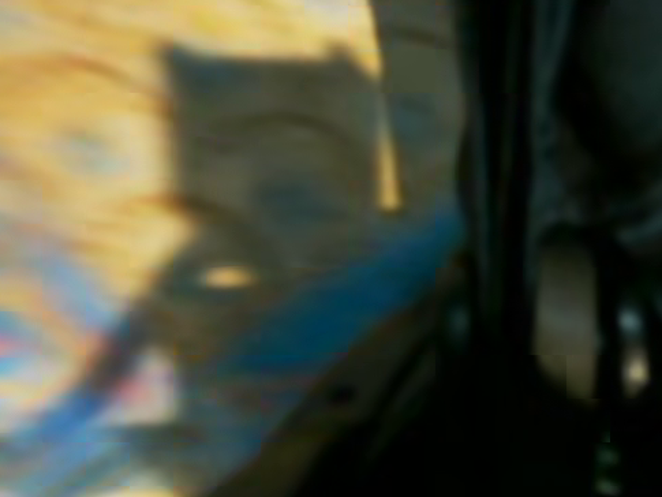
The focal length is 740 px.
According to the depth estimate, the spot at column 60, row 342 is 0.189 m from the camera.
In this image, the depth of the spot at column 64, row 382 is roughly 0.190 m.
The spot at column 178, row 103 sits 0.174 m from the camera.
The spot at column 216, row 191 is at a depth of 0.175 m.
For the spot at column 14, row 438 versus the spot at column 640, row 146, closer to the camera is the spot at column 640, row 146.
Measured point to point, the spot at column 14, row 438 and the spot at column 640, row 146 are 0.157 m apart.
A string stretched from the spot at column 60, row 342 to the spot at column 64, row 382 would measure 0.010 m.
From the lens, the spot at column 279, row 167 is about 0.170 m away.
